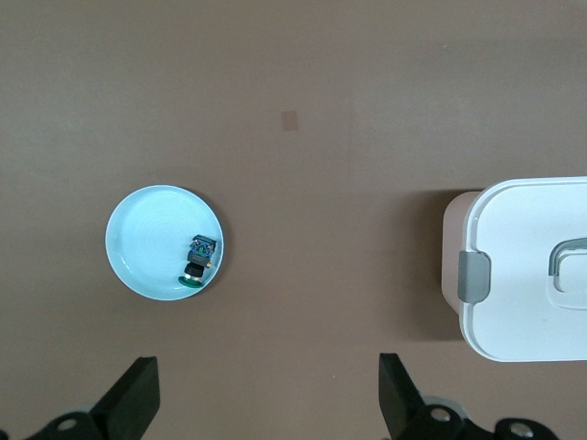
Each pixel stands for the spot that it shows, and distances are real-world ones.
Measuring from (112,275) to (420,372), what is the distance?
1.777 feet

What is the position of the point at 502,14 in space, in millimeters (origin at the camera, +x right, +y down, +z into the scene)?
(316, -310, 558)

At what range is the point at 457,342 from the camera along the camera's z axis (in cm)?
62.6

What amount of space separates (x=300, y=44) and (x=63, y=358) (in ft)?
2.111

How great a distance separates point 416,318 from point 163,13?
2.043ft

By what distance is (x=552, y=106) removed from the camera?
0.575 meters

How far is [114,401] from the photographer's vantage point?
0.116 metres

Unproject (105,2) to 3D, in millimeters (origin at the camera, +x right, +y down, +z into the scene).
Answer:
(-280, -324, 552)

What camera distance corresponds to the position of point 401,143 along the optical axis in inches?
22.92

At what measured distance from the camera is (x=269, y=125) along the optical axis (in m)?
0.577

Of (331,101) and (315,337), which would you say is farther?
(315,337)

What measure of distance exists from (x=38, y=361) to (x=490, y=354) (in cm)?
70.3

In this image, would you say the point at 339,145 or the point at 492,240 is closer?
the point at 492,240

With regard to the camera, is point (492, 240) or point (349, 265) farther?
point (349, 265)

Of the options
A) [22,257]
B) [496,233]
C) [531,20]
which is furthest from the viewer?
[22,257]

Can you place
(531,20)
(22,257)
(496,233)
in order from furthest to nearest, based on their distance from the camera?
(22,257)
(531,20)
(496,233)

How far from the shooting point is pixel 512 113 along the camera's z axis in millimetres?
576

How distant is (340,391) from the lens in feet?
2.092

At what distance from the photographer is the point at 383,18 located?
55.7 centimetres

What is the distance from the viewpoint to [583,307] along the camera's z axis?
1.506ft

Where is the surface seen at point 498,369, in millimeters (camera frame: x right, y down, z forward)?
(353, 256, 632)

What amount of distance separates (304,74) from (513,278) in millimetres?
404

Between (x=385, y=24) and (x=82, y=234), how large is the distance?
0.577 m
